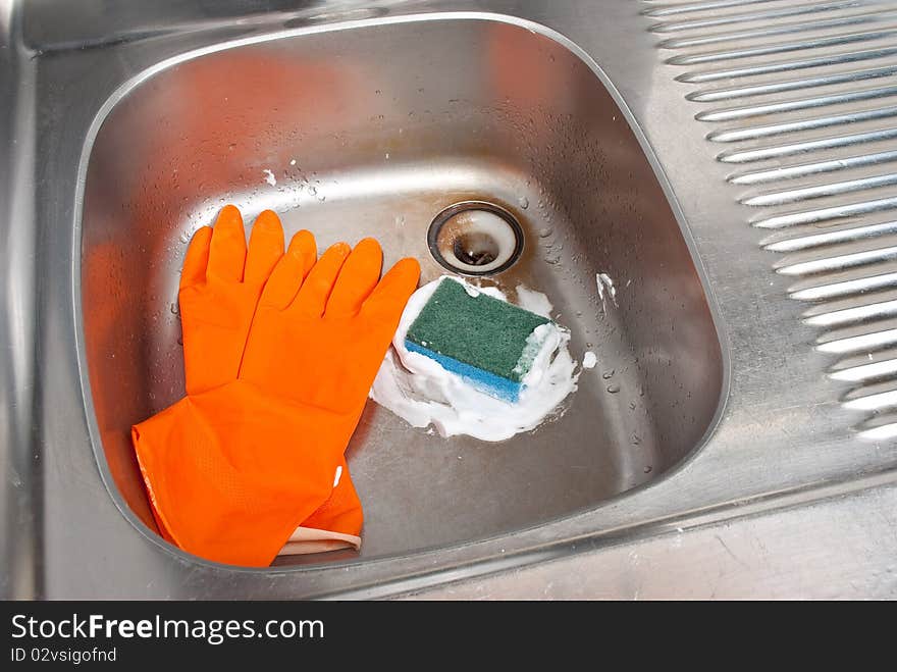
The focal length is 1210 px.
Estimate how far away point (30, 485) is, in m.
0.655
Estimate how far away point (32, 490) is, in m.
0.653
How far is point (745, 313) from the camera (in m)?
0.699
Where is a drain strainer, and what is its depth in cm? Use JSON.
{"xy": [475, 239], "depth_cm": 90.5}
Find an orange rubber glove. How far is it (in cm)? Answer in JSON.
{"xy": [227, 330], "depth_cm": 80.8}
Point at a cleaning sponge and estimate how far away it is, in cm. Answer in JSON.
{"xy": [479, 338], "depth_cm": 83.0}
